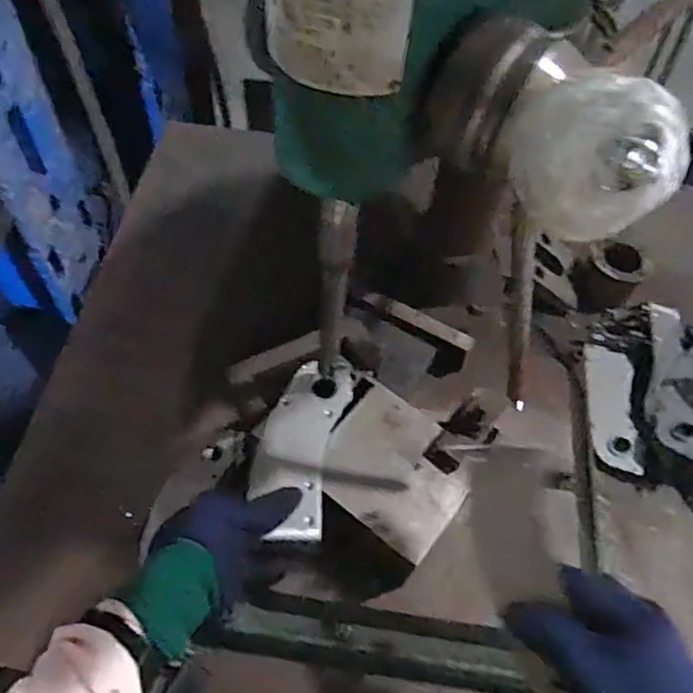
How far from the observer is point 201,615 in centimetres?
44.9

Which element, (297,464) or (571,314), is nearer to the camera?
(297,464)

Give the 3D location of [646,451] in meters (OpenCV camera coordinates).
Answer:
(0.341, 0.119, 0.712)

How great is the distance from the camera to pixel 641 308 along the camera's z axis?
2.569 feet

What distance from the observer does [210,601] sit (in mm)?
454

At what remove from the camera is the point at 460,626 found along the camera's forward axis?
1.867ft

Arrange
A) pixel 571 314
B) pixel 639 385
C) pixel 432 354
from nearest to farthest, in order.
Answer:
pixel 432 354, pixel 639 385, pixel 571 314

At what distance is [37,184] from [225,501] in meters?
0.591

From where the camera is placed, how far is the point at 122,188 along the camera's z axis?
1.011 meters

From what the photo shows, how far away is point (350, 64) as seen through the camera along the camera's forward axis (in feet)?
0.886

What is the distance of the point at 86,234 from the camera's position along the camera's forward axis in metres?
1.016

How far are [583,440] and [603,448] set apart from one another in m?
0.052

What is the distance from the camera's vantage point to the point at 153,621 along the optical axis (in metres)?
0.417

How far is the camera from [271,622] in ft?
1.836

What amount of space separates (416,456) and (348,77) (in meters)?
0.356

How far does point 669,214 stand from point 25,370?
122.3 centimetres

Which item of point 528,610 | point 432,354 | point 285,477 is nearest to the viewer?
point 528,610

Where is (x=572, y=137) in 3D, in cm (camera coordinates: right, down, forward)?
(4.9, -4.5, 13.5)

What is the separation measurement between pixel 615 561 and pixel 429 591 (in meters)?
0.214

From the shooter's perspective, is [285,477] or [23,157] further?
[23,157]

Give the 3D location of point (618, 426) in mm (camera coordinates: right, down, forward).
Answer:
(315, 93, 723)

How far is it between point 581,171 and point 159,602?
39.8cm

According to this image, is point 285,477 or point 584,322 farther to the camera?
point 584,322
